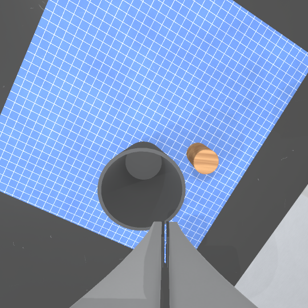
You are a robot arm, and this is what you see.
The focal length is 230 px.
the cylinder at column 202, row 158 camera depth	25 centimeters
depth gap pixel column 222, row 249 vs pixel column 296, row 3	7 centimeters
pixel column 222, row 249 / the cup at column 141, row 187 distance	16 centimeters
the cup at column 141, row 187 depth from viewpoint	27 centimeters
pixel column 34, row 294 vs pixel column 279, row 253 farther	pixel column 279, row 253
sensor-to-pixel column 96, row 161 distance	29 centimeters
